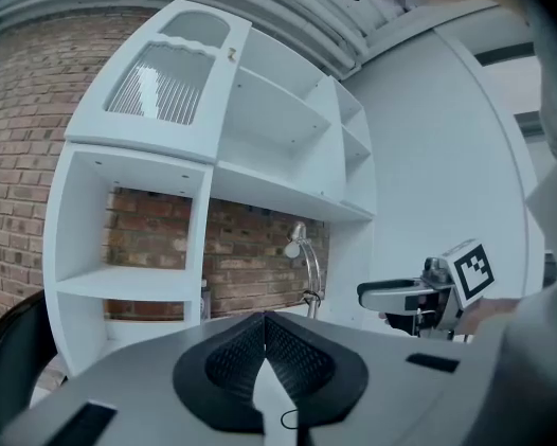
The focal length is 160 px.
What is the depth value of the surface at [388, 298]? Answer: 0.166 m
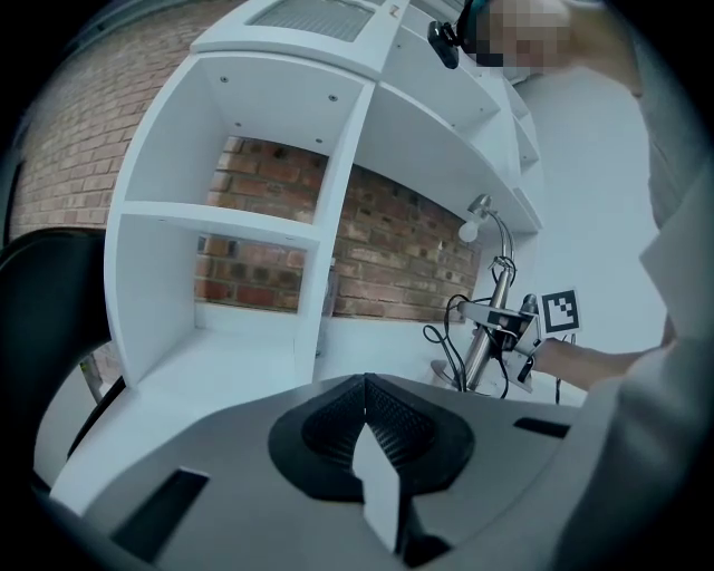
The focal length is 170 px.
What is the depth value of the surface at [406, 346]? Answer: 0.495 m
